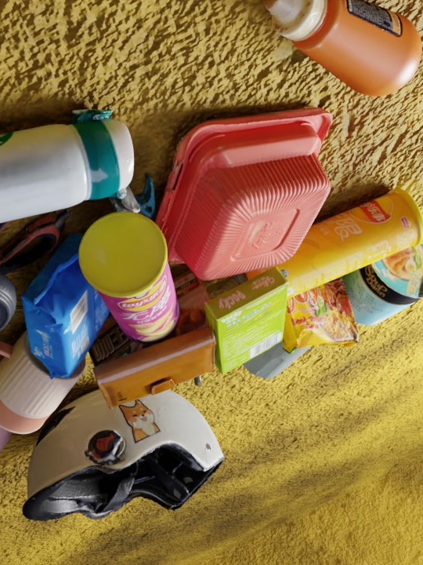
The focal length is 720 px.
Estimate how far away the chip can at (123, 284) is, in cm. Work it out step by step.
Edges: (97, 220), (173, 330)
Actual size across the view ≈ 12.4 cm
Size in the image = √((173 − 97)² + (330 − 220)²) = 134 px
Depth = focal length × actual size / size in the image = 720 × 12.4 / 134 = 66.6 cm
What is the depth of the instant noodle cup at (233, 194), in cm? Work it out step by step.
Edges: (164, 193), (329, 193)
Actual size across the view ≈ 15.8 cm
Size in the image = 329 − 164 = 165 px
Depth = focal length × actual size / size in the image = 720 × 15.8 / 165 = 68.9 cm
